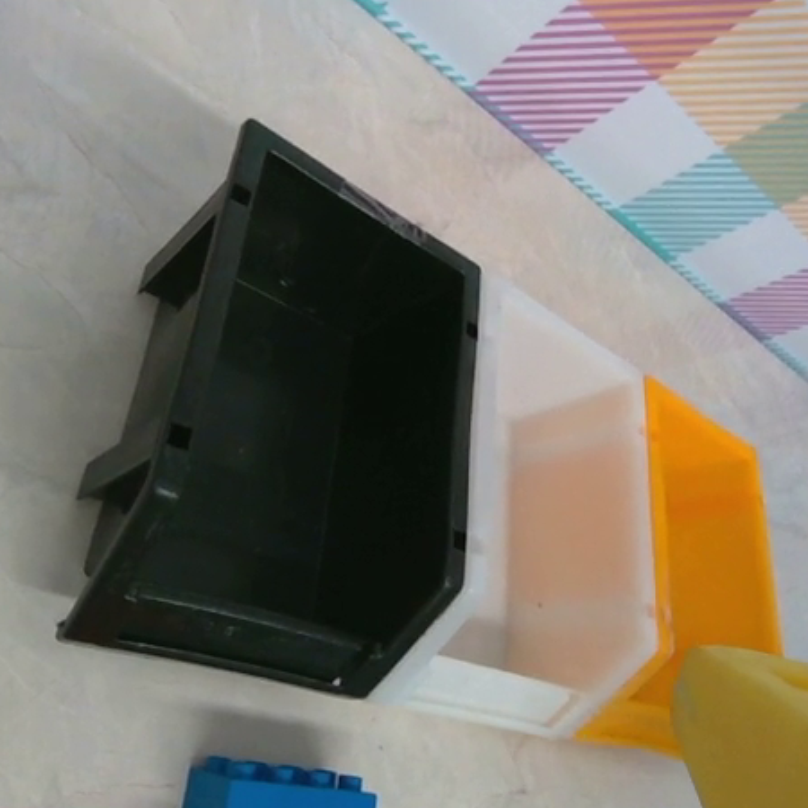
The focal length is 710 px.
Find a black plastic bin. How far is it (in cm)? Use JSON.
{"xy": [282, 482], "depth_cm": 30.9}
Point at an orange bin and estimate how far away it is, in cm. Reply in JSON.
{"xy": [710, 525], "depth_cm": 42.4}
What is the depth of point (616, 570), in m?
0.337
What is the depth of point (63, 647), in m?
0.241
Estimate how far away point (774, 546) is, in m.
0.578
